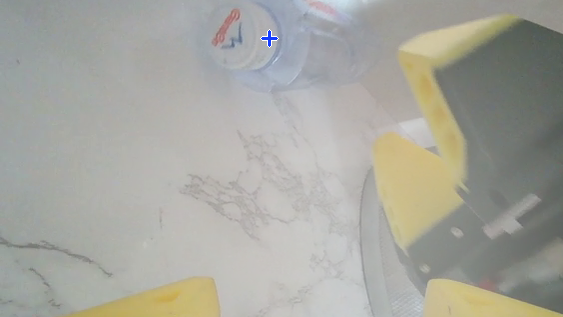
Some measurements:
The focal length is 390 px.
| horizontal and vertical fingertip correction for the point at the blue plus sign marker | 25 millimeters left, then 39 millimeters up. |
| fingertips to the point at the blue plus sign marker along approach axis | 119 millimeters. |
